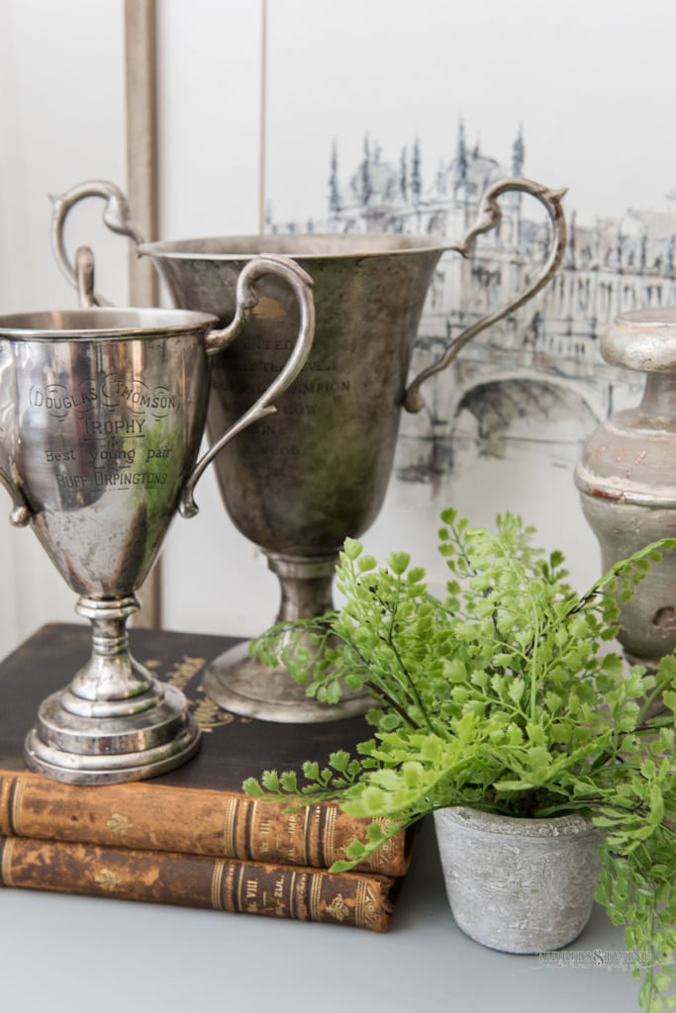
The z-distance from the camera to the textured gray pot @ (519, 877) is thirty-four inches.
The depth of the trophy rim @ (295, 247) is forty-three inches.
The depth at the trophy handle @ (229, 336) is thirty-seven inches.
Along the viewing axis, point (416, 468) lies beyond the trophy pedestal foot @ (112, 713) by six inches.
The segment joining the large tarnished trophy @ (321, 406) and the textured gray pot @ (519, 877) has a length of eleven inches.
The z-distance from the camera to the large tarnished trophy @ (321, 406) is thirty-nine inches.
